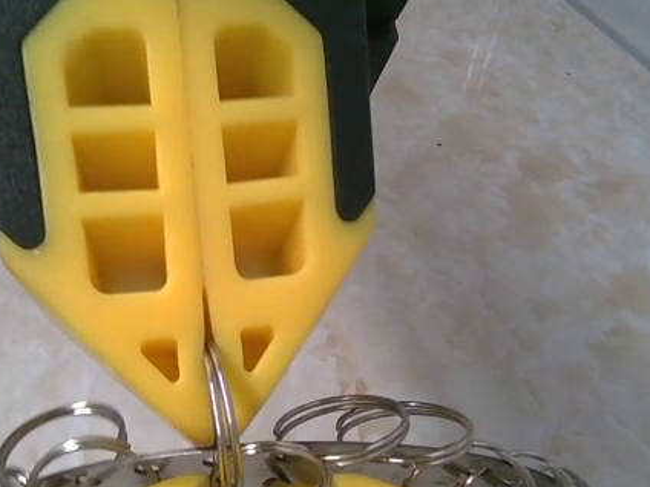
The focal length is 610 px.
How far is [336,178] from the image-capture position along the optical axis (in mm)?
84

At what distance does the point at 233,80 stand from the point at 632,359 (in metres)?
0.389

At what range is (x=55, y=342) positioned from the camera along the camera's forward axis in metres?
0.357

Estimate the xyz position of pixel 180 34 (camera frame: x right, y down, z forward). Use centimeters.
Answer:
(-1.9, -2.7, 7.8)

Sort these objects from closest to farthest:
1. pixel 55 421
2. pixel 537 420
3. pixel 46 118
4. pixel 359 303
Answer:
pixel 46 118 → pixel 55 421 → pixel 537 420 → pixel 359 303

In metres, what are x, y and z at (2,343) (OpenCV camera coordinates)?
(-0.199, 0.062, 0.351)

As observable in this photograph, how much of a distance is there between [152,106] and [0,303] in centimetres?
35.3

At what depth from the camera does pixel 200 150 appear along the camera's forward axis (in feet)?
0.260

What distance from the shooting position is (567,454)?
35.0cm

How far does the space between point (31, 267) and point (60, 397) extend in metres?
0.298

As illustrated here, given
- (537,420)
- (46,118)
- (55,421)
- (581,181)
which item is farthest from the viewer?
(581,181)

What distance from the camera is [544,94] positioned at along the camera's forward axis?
600 millimetres

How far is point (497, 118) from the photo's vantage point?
56.5cm

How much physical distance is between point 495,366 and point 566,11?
507 mm

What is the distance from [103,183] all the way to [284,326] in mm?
32

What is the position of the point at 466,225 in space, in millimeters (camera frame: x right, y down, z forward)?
(106, -13, 467)

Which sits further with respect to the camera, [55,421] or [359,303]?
[359,303]

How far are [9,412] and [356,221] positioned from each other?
0.316 meters

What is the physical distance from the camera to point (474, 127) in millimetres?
553

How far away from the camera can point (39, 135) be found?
7.3 cm

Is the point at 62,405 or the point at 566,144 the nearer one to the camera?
the point at 62,405

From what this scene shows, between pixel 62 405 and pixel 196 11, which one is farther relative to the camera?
pixel 62 405

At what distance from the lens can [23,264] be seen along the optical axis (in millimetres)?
73
